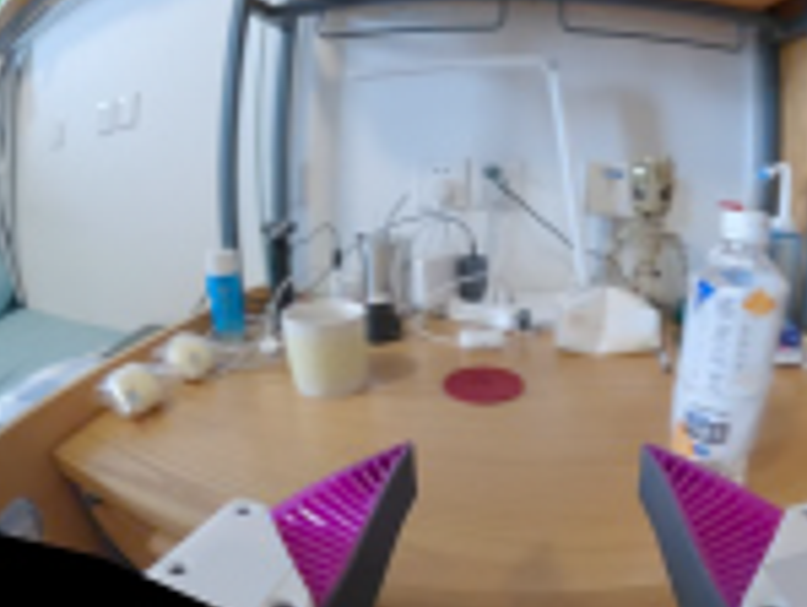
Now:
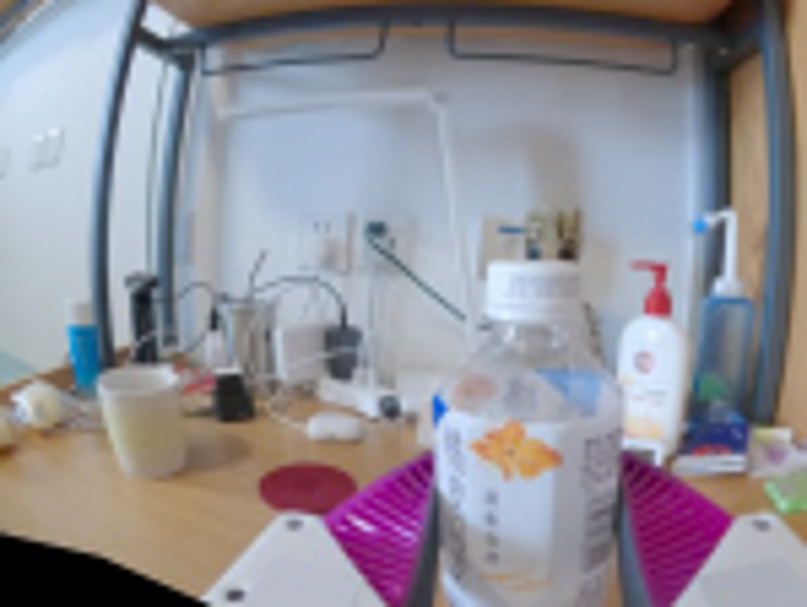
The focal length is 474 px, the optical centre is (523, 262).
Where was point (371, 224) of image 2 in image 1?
[486, 169]
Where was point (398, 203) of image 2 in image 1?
[509, 150]
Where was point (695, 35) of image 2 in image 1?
[757, 19]
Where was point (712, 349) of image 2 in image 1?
hidden
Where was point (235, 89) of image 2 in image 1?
[343, 51]
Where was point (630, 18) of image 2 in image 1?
[708, 4]
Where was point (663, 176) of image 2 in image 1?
[728, 130]
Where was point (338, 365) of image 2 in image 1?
[469, 289]
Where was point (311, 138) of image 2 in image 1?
[426, 94]
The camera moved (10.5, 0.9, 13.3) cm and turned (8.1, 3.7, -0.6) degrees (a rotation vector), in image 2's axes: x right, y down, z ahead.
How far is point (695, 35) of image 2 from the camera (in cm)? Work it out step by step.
Same point in image 1: (757, 19)
Lens distortion: too large to triangulate
Depth by eye ≈ 52.3 cm
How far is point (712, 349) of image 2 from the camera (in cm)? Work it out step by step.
Same point in image 1: hidden, so can't triangulate
Depth by eye ≈ 59.6 cm
